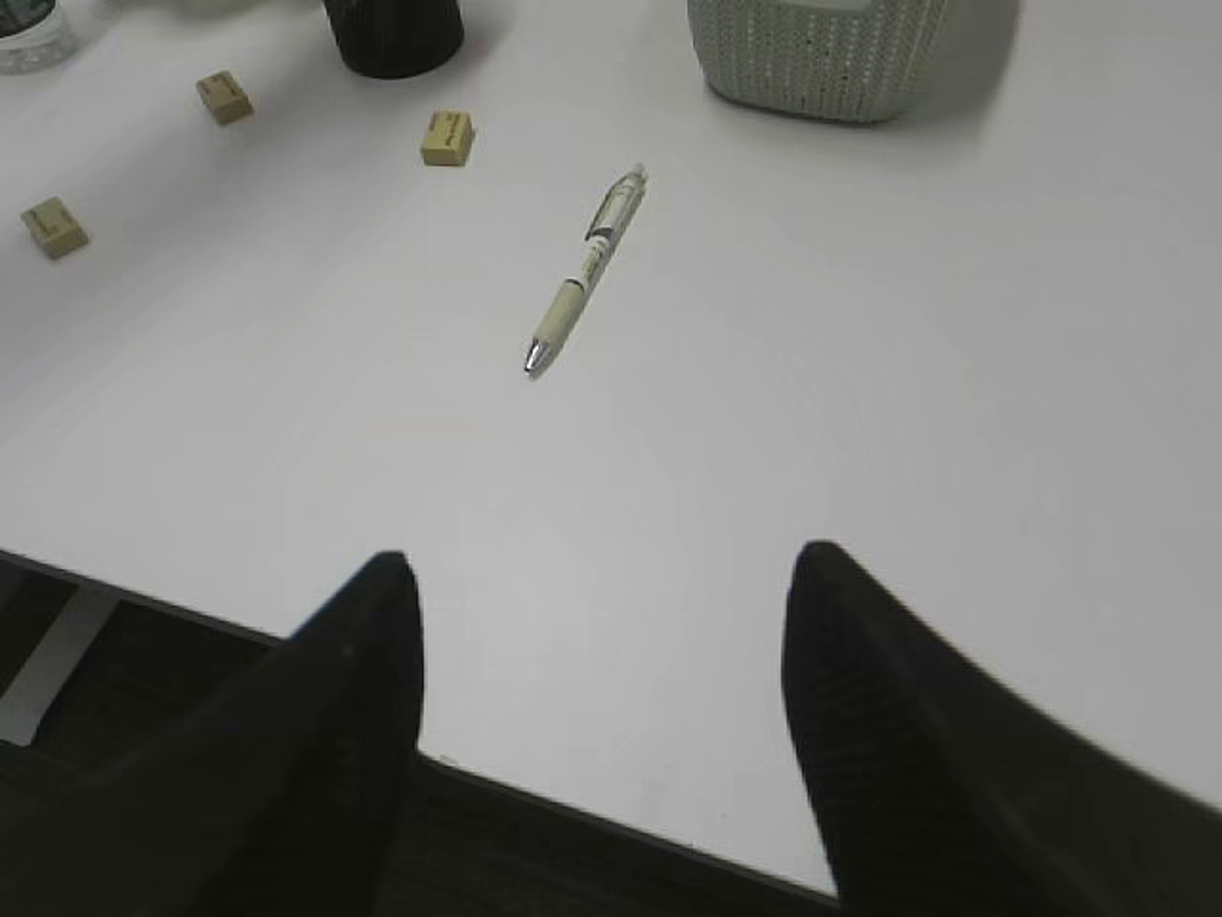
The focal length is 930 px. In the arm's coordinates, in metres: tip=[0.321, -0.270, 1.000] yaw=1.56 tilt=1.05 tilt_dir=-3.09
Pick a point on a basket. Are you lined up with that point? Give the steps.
Basket: pixel (816, 58)
Spot straight below the gripper: (669, 897)
Gap right in the image ≈ 0.094 m
Gap up in the image ≈ 0.368 m
Image right, in the arm's axes = (cos(yaw), sin(yaw)) = (cos(1.56), sin(1.56)) = (0.011, 1.000)
Image up, in the arm's axes = (-sin(yaw), cos(yaw)) = (-1.000, 0.011)
Move = gap right × image right + gap up × image up = 0.094 × (0.011, 1.000) + 0.368 × (-1.000, 0.011) = (-0.367, 0.098) m
New position = tip + move = (0.321, -0.270) + (-0.367, 0.098) = (-0.046, -0.172) m
Distance to move = √((-0.367)² + 0.098²) = 0.380 m
Lined up (within 0.02 m)? 0.380 ≥ 0.02, so no
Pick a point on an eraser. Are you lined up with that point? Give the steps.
Eraser: pixel (451, 132)
Spot straight below the gripper: (669, 897)
Gap right in the image ≈ -0.097 m
Gap up in the image ≈ 0.372 m
Image right, in the arm's axes = (cos(yaw), sin(yaw)) = (cos(1.56), sin(1.56)) = (0.011, 1.000)
Image up, in the arm's axes = (-sin(yaw), cos(yaw)) = (-1.000, 0.011)
Move = gap right × image right + gap up × image up = -0.097 × (0.011, 1.000) + 0.372 × (-1.000, 0.011) = (-0.373, -0.093) m
New position = tip + move = (0.321, -0.270) + (-0.373, -0.093) = (-0.052, -0.363) m
Distance to move = √((-0.373)² + (-0.093)²) = 0.384 m
Lined up (within 0.02 m)? 0.384 ≥ 0.02, so no
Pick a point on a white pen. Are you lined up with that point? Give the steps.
White pen: pixel (613, 218)
Spot straight below the gripper: (669, 897)
Gap right in the image ≈ -0.011 m
Gap up in the image ≈ 0.307 m
Image right, in the arm's axes = (cos(yaw), sin(yaw)) = (cos(1.56), sin(1.56)) = (0.011, 1.000)
Image up, in the arm's axes = (-sin(yaw), cos(yaw)) = (-1.000, 0.011)
Move = gap right × image right + gap up × image up = -0.011 × (0.011, 1.000) + 0.307 × (-1.000, 0.011) = (-0.307, -0.008) m
New position = tip + move = (0.321, -0.270) + (-0.307, -0.008) = (0.014, -0.278) m
Distance to move = √((-0.307)² + (-0.008)²) = 0.307 m
Lined up (within 0.02 m)? 0.307 ≥ 0.02, so no
